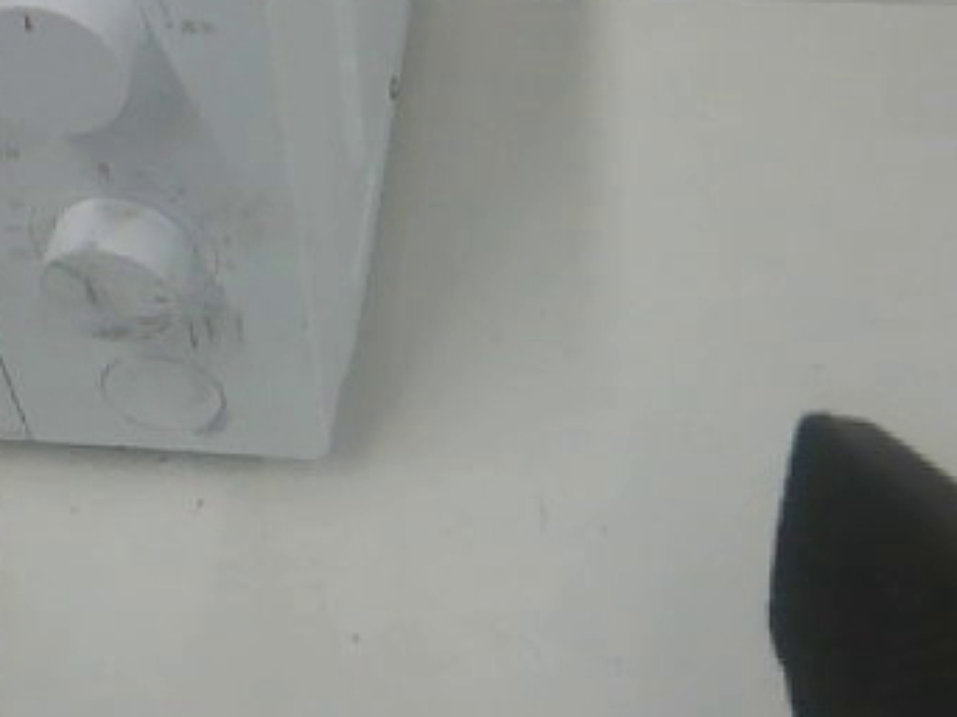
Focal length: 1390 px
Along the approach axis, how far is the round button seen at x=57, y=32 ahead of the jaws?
That'd be 179mm.
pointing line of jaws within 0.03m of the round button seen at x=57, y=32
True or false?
False
